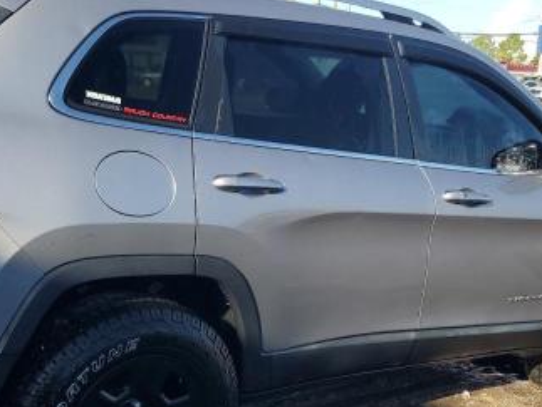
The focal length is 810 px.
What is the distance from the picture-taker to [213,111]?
2.86m

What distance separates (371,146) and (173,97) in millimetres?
919

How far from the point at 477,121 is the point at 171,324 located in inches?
74.8

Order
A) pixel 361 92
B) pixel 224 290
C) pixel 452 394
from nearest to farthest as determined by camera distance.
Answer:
pixel 224 290 < pixel 361 92 < pixel 452 394

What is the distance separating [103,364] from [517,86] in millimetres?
2460

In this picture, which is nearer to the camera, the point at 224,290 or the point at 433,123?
the point at 224,290

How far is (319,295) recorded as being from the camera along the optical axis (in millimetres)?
3095

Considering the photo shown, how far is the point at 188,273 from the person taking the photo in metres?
2.70

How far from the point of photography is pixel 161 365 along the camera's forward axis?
2682 mm

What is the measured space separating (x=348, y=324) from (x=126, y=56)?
1.36 m

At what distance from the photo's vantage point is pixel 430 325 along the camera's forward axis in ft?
11.7

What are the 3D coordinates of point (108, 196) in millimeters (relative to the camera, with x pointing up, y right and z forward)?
(21, -509, 2503)

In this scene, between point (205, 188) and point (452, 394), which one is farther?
point (452, 394)

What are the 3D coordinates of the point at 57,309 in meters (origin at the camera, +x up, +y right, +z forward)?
(-0.34, -0.69, 2.56)

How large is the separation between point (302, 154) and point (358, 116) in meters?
0.40

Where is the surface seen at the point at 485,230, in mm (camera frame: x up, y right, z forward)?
(-122, 937, 3634)

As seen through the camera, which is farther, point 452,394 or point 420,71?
point 452,394

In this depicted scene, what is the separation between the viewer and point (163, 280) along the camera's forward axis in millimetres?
2788

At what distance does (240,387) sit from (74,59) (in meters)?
1.36

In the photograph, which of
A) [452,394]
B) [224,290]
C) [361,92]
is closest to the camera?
[224,290]

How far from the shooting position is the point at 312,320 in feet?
10.2

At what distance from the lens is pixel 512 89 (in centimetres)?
392

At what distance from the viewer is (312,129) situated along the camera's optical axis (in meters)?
3.17
